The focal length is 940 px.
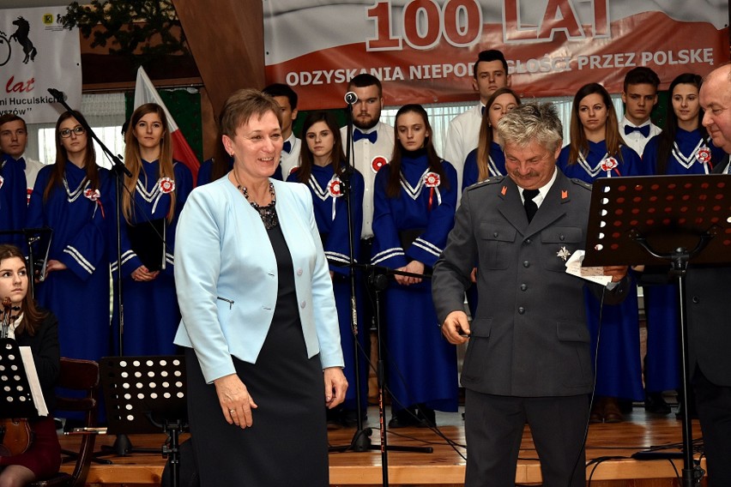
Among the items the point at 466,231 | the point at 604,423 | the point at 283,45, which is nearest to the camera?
the point at 466,231

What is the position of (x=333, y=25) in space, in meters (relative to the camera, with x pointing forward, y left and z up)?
(7.39, 0.25, 1.72)

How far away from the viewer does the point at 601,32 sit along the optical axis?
7.21 meters

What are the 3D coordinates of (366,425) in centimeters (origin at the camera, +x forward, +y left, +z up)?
(582, -1, -113)

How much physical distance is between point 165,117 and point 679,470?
3617mm

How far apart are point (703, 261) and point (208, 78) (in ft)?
14.3

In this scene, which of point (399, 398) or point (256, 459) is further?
point (399, 398)

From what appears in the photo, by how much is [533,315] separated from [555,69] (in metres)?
4.33

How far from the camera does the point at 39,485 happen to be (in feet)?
13.9

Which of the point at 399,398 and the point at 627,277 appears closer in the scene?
the point at 627,277

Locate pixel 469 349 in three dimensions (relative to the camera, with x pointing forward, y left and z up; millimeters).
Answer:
(3451, -384, -390)

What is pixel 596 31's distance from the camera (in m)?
7.21

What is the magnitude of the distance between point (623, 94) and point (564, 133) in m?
1.65

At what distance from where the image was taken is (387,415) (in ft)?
20.0

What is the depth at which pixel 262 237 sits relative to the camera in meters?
3.02

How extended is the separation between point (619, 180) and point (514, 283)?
635 millimetres

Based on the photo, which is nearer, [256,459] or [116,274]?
[256,459]

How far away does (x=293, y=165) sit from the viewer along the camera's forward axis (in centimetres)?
629

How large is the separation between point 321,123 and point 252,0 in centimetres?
181

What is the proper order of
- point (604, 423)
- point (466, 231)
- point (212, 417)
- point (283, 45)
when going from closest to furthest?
1. point (212, 417)
2. point (466, 231)
3. point (604, 423)
4. point (283, 45)

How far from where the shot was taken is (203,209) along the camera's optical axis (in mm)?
2975

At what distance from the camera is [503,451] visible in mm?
3346

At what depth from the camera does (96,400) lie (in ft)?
15.8
